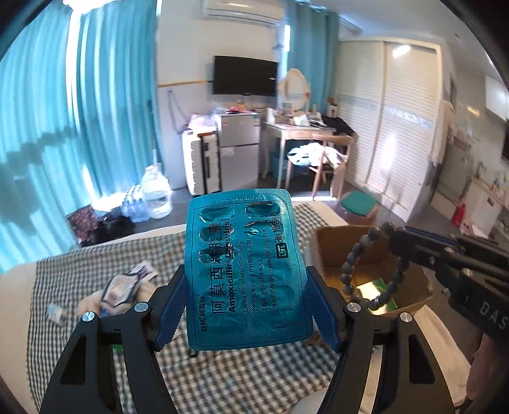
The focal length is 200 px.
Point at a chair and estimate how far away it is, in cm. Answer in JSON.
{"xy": [328, 159], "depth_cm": 160.9}
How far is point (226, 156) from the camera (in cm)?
172.9
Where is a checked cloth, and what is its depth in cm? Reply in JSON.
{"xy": [223, 382], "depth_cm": 27.0}
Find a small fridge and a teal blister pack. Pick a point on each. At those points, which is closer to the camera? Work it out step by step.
Small fridge: pixel (239, 150), depth ≈ 174.8 cm
Teal blister pack: pixel (243, 267), depth ≈ 10.0 cm
Comparison: 10.0 < 174.8
Closer: teal blister pack
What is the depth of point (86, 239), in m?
1.18
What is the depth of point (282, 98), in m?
1.86
